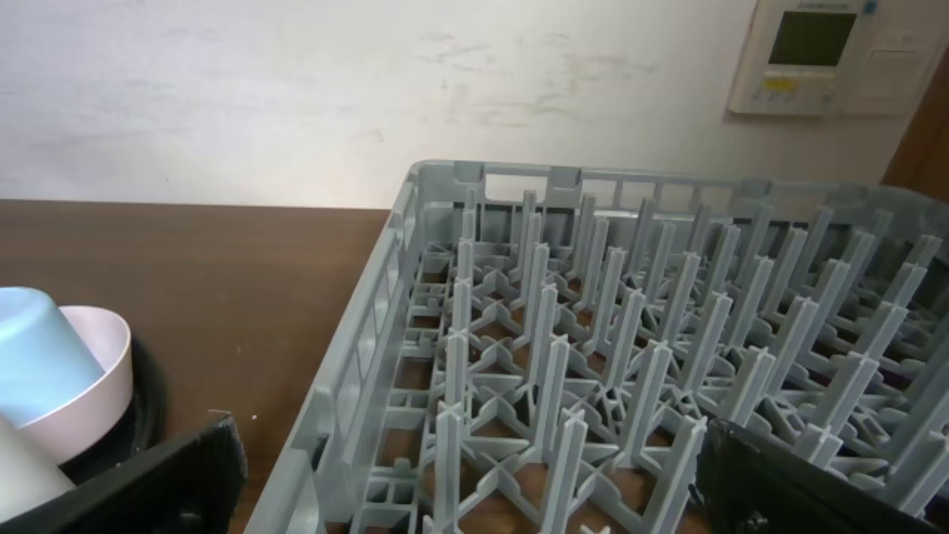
To back off from the light blue cup, should the gripper head left or right in the camera's view?
[a] right
[b] left
Answer: [a] right
Which side of centre would the white bowl located at (77, 423) appear on in a copy of this photo wrongly mirrored left-to-right once, left or right?
[a] left
[b] right
Answer: [b] right
If this photo were printed across a two-page spread, which page would the light blue cup be on, right or left?
[a] right
[b] left
Answer: [b] left
